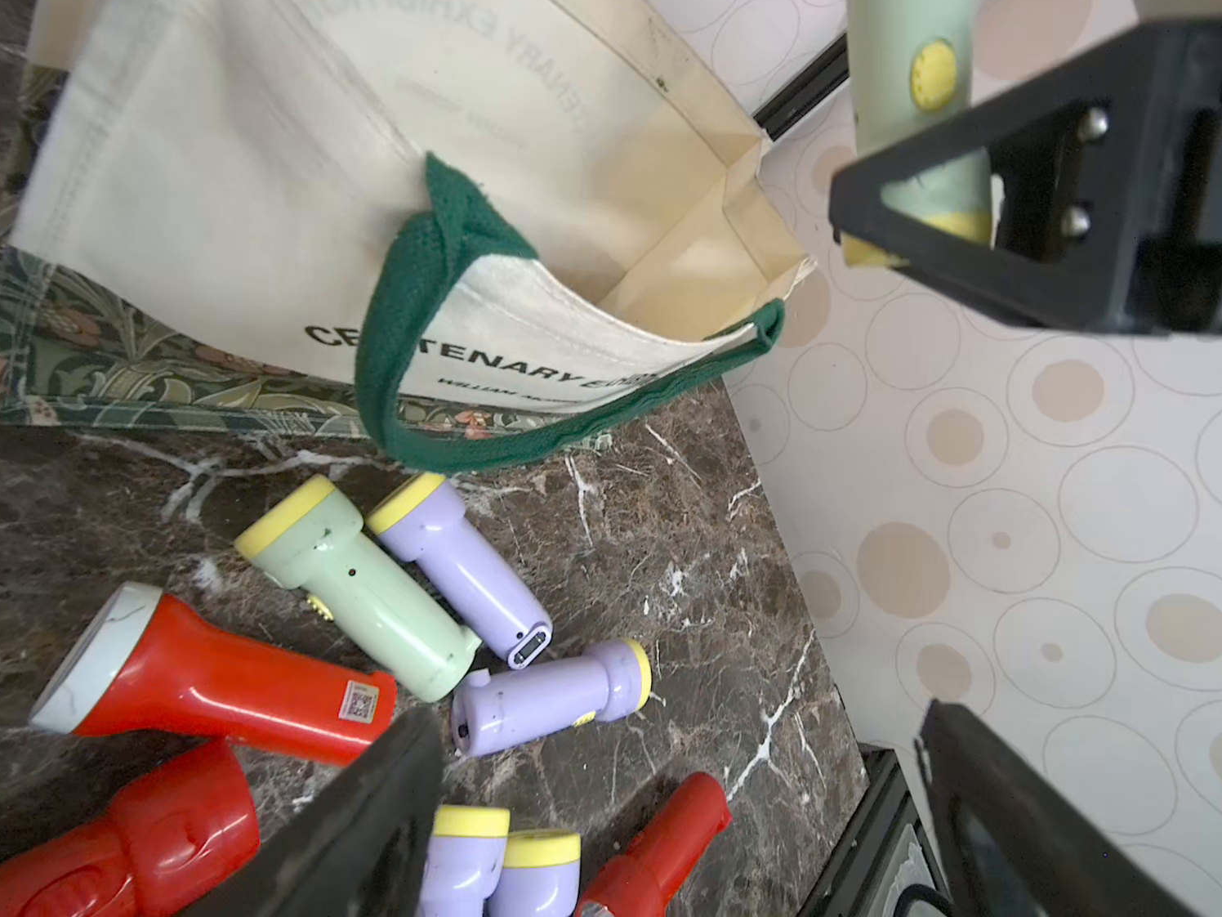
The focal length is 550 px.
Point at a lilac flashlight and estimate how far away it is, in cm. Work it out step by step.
Position in the image: (422, 530)
Endpoints: (395, 491), (539, 651)
Size in the image = √((539 - 395)² + (651 - 491)²) = 215 px
Actual size ≈ 11.8 cm
Depth = focal length × actual size / size in the image = 550 × 11.8 / 215 = 30.2 cm
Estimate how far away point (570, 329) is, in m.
0.194
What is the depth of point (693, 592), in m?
0.496
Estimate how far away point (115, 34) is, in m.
0.132
